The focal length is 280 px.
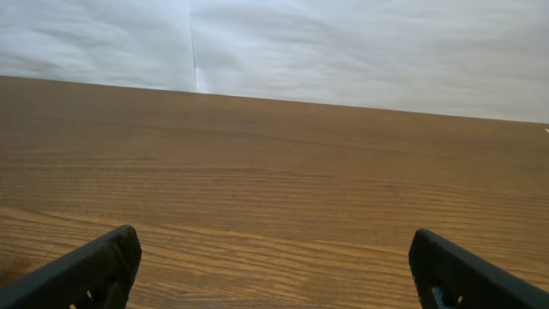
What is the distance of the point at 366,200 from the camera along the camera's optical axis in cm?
37.0

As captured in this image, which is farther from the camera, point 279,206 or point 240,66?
point 240,66

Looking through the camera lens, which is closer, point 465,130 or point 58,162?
point 58,162

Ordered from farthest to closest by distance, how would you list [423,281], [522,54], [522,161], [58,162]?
[522,54] > [522,161] > [58,162] > [423,281]

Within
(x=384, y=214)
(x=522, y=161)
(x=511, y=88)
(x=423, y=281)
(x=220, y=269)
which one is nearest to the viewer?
(x=423, y=281)

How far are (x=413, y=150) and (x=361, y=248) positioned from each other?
9.85 inches

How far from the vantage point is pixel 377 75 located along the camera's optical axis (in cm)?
57.9

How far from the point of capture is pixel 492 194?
394 millimetres

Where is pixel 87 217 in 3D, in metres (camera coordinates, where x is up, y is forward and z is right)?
(-0.069, 0.319, -0.216)

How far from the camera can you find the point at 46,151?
0.42m

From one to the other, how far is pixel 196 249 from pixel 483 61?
2.025 ft

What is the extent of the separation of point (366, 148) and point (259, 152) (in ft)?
0.60

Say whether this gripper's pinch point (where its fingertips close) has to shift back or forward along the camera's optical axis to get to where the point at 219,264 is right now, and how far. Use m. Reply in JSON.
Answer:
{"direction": "forward", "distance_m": 0.181}

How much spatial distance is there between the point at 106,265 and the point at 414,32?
23.87 inches

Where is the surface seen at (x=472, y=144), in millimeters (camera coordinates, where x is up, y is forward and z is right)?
(23, 508, 361)

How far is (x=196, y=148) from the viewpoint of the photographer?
1.471ft

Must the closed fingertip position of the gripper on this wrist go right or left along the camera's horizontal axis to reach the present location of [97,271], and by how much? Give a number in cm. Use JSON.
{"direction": "left", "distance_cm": 5.0}

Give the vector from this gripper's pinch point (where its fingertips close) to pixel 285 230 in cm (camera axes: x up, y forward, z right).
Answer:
(-5.5, 22.4, 1.1)

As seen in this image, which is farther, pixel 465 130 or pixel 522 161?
pixel 465 130

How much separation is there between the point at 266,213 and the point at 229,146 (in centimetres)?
16.1

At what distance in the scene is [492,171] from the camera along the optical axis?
44.0 cm

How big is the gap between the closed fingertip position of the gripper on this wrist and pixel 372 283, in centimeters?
22.0

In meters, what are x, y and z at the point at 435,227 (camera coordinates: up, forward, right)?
(-0.084, 0.337, 0.194)

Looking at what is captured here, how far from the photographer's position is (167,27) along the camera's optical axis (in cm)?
56.3

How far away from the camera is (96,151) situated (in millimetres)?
428

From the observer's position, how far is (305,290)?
0.861 feet

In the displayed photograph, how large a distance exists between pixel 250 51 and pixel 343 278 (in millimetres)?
468
